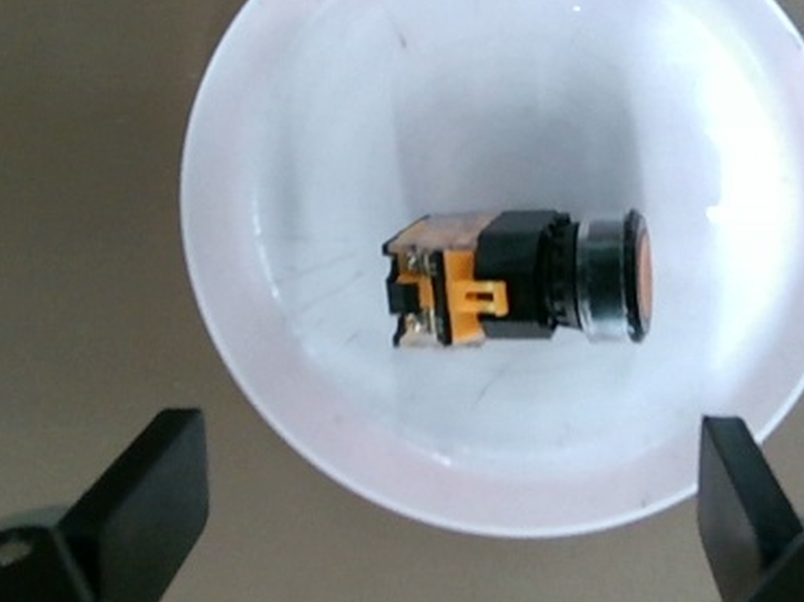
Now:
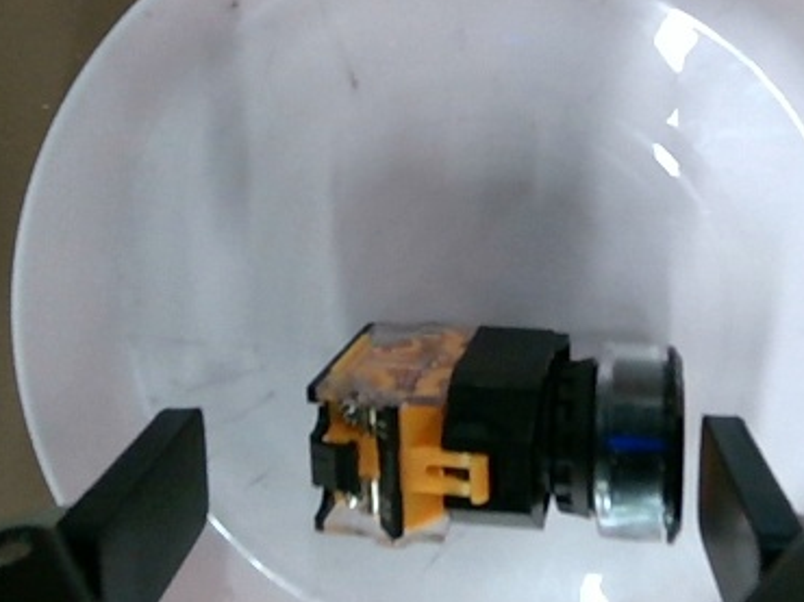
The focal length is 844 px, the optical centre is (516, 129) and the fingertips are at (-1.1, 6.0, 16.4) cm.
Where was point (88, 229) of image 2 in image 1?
[227, 161]
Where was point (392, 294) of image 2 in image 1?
[441, 192]
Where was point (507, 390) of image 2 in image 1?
[517, 239]
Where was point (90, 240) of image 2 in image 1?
[229, 169]
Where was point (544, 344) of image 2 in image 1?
[545, 216]
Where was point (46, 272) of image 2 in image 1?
[203, 192]
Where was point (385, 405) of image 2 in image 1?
[434, 250]
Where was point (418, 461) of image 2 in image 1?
[459, 290]
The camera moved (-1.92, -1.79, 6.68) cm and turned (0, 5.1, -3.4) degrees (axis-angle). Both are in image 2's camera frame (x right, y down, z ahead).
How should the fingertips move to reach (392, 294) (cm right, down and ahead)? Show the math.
In image 1: (441, 192)
Lens distortion: small
With the camera's turn undone = (441, 192) rotated by (0, -5.1, 3.4) degrees = (361, 186)
Shift in y = 186 − 294 = -108 px
Pixels from centre = 186 − 129 = 57 px
Depth = (focal length × move down − pixels from centre × move ahead) ÷ shift = (844 × (-1.79) − 57 × 6.68) ÷ (-108) = (-1510.76 − 380.76) ÷ (-108) = -1891.52 ÷ (-108) = 17.5 cm
Right of the camera = (x − centre x) × depth ÷ focal length = (392 − 516) × 17.5 ÷ 844 = -2.6 cm
Down from the camera = (y − centre y) × depth ÷ focal length = (294 − 129) × 17.5 ÷ 844 = 3.4 cm
Offset = (right, down, depth) − fingertips = (-2.6, 3.4, 17.5) − (-1.1, 6.0, 16.4) = (-1.5, -2.6, 1.1) cm
Would the fingertips close on that exact spot? no
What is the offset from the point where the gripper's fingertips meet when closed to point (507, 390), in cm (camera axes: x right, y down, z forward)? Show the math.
In image 1: (517, 239)
Lens distortion: small
With the camera's turn undone = (517, 239) rotated by (0, -5.1, 3.4) degrees = (435, 237)
Shift in y = 237 − 390 = -153 px
Pixels from centre = 237 − 129 = 108 px
Depth = (focal length × move down − pixels from centre × move ahead) ÷ shift = (844 × (-1.79) − 108 × 6.68) ÷ (-153) = (-1510.76 − 721.44) ÷ (-153) = -2232.2 ÷ (-153) = 14.6 cm
Right of the camera = (x − centre x) × depth ÷ focal length = (507 − 516) × 14.6 ÷ 844 = -0.2 cm
Down from the camera = (y − centre y) × depth ÷ focal length = (390 − 129) × 14.6 ÷ 844 = 4.5 cm
Offset = (right, down, depth) − fingertips = (-0.2, 4.5, 14.6) − (-1.1, 6.0, 16.4) = (0.9, -1.5, -1.8) cm
Would the fingertips close on that exact spot? maybe
